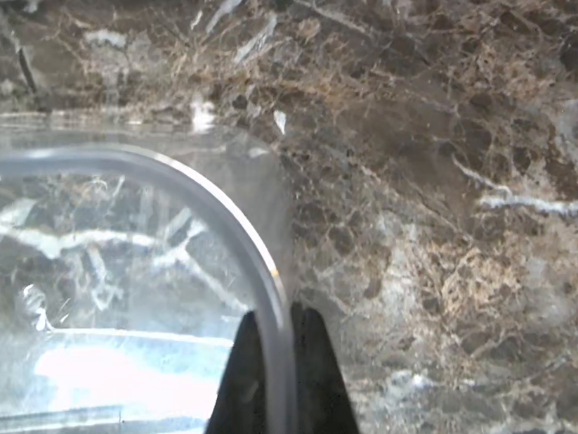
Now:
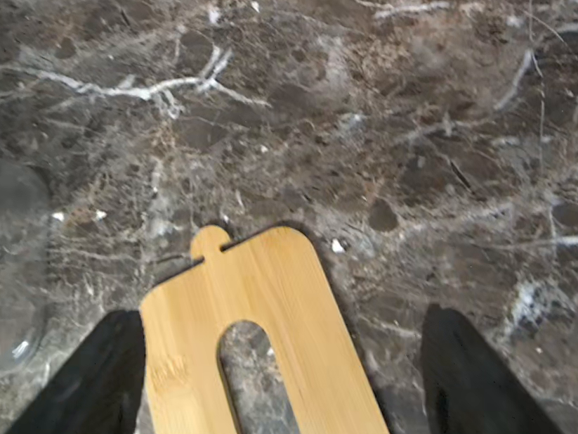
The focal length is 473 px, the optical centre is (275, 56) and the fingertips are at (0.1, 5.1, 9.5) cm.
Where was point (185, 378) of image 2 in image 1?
out of view
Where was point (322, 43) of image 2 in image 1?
[385, 228]
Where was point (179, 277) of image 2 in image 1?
out of view
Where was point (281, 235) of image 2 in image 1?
out of view
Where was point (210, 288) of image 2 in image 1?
out of view
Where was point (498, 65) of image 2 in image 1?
out of view
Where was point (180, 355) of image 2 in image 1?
out of view
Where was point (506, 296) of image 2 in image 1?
out of view
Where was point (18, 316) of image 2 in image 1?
out of view
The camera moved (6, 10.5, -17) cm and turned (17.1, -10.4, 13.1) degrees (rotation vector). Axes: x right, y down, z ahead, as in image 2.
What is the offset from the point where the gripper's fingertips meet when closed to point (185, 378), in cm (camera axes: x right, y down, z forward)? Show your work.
In image 1: out of view, so can't triangulate
Depth ≈ 25.3 cm
Right of the camera ≈ -4.8 cm
Down from the camera ≈ 16.0 cm
Offset = (right, down, depth) - fingertips = (-4.8, 16.0, 25.3) - (0.1, 5.1, 9.5) = (-4.9, 10.9, 15.8) cm
If I closed now, would that point be between the fingertips? no
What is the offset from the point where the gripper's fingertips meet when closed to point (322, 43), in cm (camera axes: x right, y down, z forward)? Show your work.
In image 1: (385, 228)
Lens distortion: small
Corrected for the turn = (385, 228) rotated by (-17.1, 10.4, -13.1) degrees = (575, 384)
Parallax in y = 384 - 43 = 341 px
Pixels from centre = 384 - 56 = 328 px
Depth = (focal length × move down - pixels from centre × move ahead) / parallax = (473 × 10.5 - 328 × (-17)) / 341 = (4966.5 - (-5576)) / 341 = 10542.5 / 341 = 30.9 cm
Right of the camera = (x - centre x) × depth / focal length = (322 - 275) × 30.9 / 473 = 3.1 cm
Down from the camera = (y - centre y) × depth / focal length = (43 - 56) × 30.9 / 473 = -0.8 cm
Offset = (right, down, depth) - fingertips = (3.1, -0.8, 30.9) - (0.1, 5.1, 9.5) = (3.0, -5.9, 21.4) cm
If I closed now, would that point be between the fingertips? no
